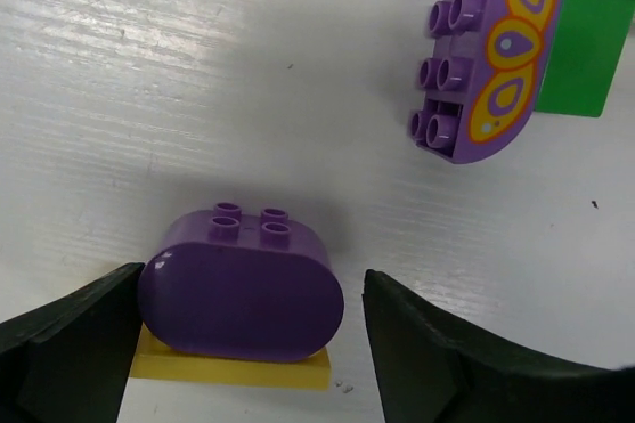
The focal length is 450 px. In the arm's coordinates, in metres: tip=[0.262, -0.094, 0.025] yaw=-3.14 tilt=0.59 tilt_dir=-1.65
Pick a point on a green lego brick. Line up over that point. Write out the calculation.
Green lego brick: at (595, 18)
Going straight down, the gripper lands at: (251, 277)
Gap right in the picture ≈ 0.087 m
Gap up in the picture ≈ 0.078 m
Picture right, in the arm's axes = (cos(yaw), sin(yaw)) = (cos(-3.14), sin(-3.14)) = (-1.000, -0.002)
Picture up, in the arm's axes = (-sin(yaw), cos(yaw)) = (0.002, -1.000)
Move = gap right × picture right + gap up × picture up = 0.087 × (-1.000, -0.002) + 0.078 × (0.002, -1.000) = (-0.087, -0.078) m
Target = tip + move = (0.262, -0.094) + (-0.087, -0.078) = (0.175, -0.172) m
Distance to move = √((-0.087)² + (-0.078)²) = 0.117 m
Lined up already (within 0.02 m)? 0.117 ≥ 0.02, so no
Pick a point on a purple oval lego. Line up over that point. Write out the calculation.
Purple oval lego: at (255, 297)
Going straight down, the gripper lands at: (251, 277)
Gap right in the picture ≈ 0.001 m
Gap up in the picture ≈ 0.004 m
Picture right, in the arm's axes = (cos(yaw), sin(yaw)) = (cos(-3.14), sin(-3.14)) = (-1.000, -0.002)
Picture up, in the arm's axes = (-sin(yaw), cos(yaw)) = (0.002, -1.000)
Move = gap right × picture right + gap up × picture up = 0.001 × (-1.000, -0.002) + 0.004 × (0.002, -1.000) = (-0.001, -0.004) m
Target = tip + move = (0.262, -0.094) + (-0.001, -0.004) = (0.261, -0.098) m
Distance to move = √((-0.001)² + (-0.004)²) = 0.004 m
Lined up already (within 0.02 m)? 0.004 < 0.02, so yes
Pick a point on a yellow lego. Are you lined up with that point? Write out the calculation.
Yellow lego: at (157, 360)
Going straight down, the gripper lands at: (251, 277)
Gap right in the picture ≈ -0.028 m
Gap up in the picture ≈ -0.016 m
Picture right, in the arm's axes = (cos(yaw), sin(yaw)) = (cos(-3.14), sin(-3.14)) = (-1.000, -0.002)
Picture up, in the arm's axes = (-sin(yaw), cos(yaw)) = (0.002, -1.000)
Move = gap right × picture right + gap up × picture up = -0.028 × (-1.000, -0.002) + (-0.016) × (0.002, -1.000) = (0.028, 0.016) m
Target = tip + move = (0.262, -0.094) + (0.028, 0.016) = (0.290, -0.078) m
Distance to move = √(0.028² + 0.016²) = 0.032 m
Lined up (within 0.02 m)? 0.032 ≥ 0.02, so no
